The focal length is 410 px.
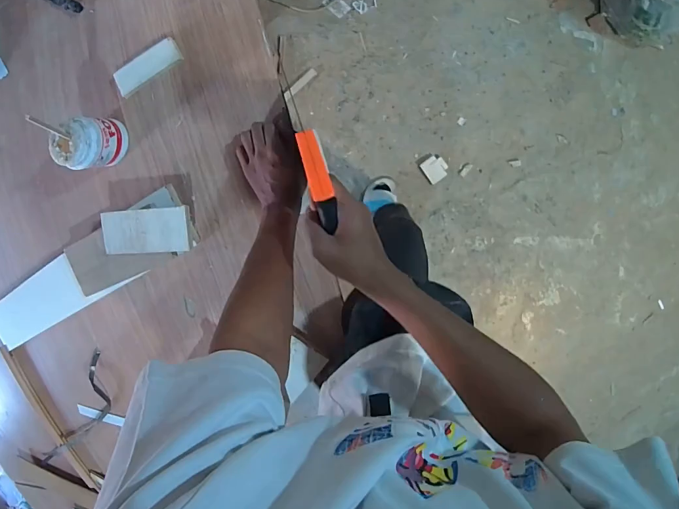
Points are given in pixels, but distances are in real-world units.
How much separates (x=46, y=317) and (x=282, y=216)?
0.56 metres

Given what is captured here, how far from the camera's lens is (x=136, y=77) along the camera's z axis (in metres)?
0.54

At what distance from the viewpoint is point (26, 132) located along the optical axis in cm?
58.1

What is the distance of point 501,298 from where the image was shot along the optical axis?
1.46 m

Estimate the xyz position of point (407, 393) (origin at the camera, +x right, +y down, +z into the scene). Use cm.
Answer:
(8.2, 16.5, 45.5)

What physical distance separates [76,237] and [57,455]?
622 millimetres

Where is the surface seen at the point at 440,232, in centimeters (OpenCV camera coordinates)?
(35.5, -7.6, 138.9)

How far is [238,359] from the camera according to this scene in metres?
0.31

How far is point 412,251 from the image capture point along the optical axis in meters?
0.83

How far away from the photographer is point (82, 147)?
18.51 inches

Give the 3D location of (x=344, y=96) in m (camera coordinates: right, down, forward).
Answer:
(0.021, -0.521, 1.268)

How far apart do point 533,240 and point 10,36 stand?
170.4 cm

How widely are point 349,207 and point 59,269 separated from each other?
579 millimetres

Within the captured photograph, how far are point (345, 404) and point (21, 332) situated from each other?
2.333ft

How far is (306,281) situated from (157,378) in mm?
377

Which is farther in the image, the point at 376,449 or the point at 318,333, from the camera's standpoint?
the point at 318,333

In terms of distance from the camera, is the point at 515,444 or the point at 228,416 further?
the point at 515,444

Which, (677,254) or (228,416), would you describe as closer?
(228,416)

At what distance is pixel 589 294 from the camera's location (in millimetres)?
1488

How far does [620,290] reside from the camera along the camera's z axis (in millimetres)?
1487

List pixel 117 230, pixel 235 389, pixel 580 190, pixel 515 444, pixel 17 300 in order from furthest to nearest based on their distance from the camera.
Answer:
1. pixel 580 190
2. pixel 17 300
3. pixel 117 230
4. pixel 515 444
5. pixel 235 389

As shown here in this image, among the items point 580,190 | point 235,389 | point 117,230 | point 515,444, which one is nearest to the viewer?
point 235,389

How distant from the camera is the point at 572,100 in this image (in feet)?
4.14
